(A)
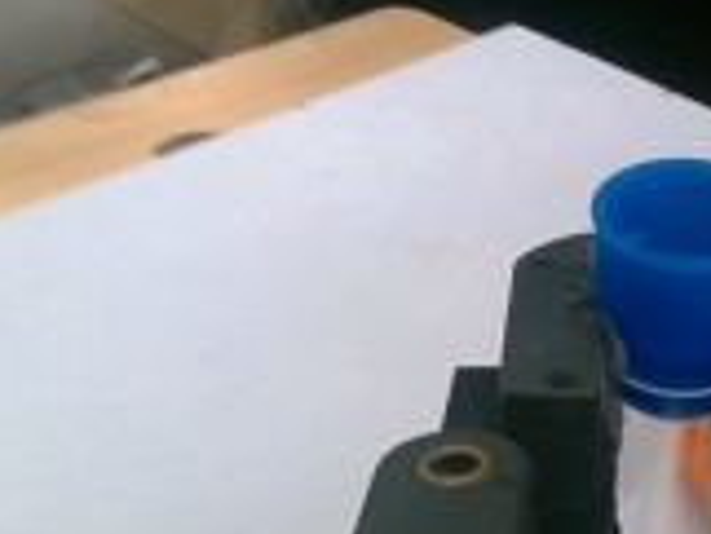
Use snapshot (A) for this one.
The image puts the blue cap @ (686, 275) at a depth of 8 centimetres.
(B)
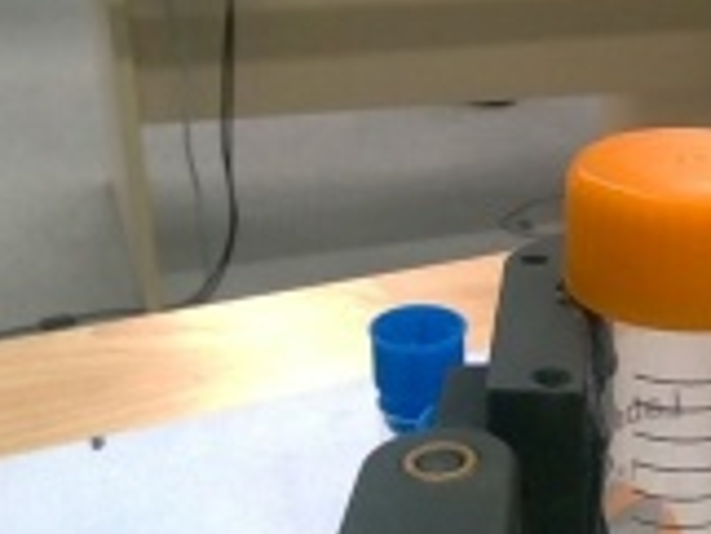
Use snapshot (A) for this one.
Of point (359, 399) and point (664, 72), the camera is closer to point (359, 399).
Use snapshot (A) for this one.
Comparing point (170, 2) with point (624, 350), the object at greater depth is point (170, 2).
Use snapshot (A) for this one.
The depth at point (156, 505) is 32 centimetres.
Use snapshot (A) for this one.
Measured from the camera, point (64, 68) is 205 centimetres away.
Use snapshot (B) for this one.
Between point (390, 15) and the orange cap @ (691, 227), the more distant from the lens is point (390, 15).
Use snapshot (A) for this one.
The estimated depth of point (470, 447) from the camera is 7 centimetres.
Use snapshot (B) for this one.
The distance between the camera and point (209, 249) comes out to 179 centimetres.
